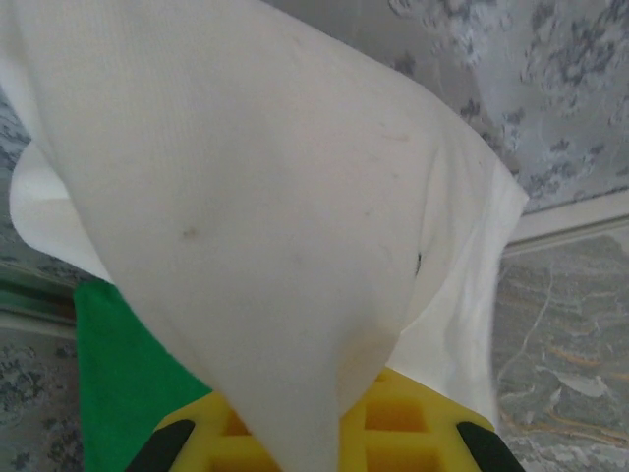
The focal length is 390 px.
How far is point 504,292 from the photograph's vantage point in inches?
12.02

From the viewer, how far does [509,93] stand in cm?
20.6

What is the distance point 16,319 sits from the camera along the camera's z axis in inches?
12.60

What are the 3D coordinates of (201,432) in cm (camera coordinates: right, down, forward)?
(-1.9, 3.1, 6.0)

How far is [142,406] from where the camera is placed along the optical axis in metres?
0.290

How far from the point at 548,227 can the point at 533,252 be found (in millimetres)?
33

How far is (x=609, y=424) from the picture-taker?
0.828ft

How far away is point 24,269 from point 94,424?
0.137m

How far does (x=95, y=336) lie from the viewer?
30.8cm

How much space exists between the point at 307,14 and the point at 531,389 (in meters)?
0.281

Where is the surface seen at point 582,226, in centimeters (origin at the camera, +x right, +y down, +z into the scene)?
(21.4, -0.8, 31.0)

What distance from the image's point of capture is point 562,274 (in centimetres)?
29.6

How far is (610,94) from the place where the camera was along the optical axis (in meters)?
0.216

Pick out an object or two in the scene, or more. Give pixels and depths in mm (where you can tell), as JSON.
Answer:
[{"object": "green t-shirt", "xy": [117, 384], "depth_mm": 298}, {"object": "cloth", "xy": [265, 216]}]

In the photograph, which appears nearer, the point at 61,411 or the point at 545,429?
the point at 545,429

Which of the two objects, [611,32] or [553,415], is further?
[553,415]

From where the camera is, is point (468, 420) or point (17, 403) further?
point (17, 403)

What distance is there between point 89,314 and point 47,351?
77 mm
